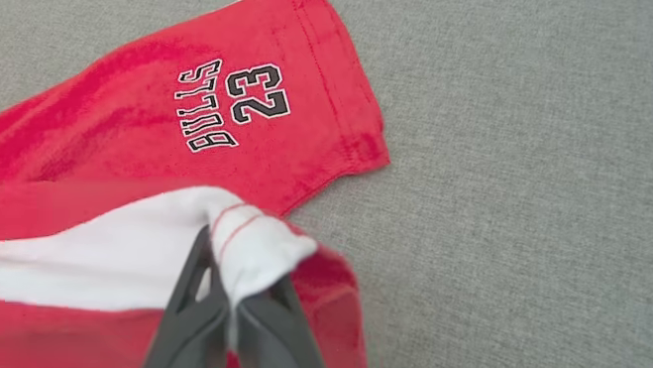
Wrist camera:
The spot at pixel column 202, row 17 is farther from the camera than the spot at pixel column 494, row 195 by 47 millimetres.
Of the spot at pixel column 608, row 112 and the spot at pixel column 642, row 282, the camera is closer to the spot at pixel column 642, row 282.
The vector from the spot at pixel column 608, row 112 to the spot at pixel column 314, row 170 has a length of 142 millimetres.
